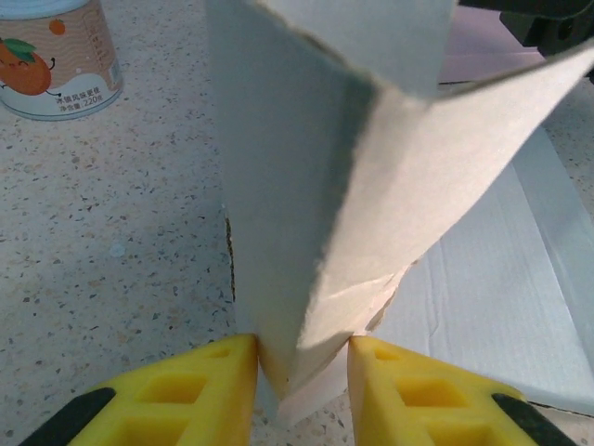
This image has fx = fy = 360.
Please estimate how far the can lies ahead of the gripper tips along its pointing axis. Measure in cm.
15.0

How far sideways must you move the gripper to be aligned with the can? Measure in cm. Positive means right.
-13.9

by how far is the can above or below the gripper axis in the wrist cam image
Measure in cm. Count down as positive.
-5.6

